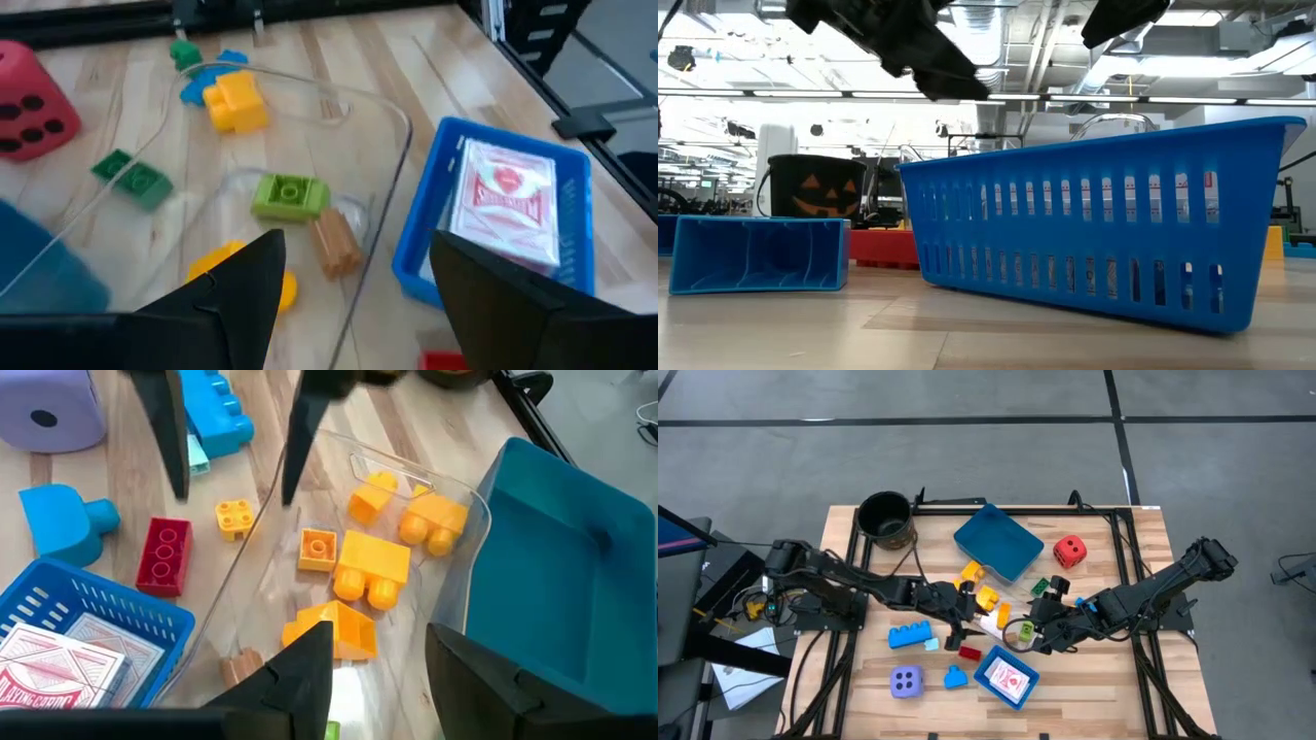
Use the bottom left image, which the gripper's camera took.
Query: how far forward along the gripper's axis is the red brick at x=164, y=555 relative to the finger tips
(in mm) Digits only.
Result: 197
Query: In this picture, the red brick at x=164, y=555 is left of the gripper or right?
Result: left
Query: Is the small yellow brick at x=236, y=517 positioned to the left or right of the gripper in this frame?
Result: left
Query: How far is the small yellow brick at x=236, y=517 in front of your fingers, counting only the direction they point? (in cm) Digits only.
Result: 23.7
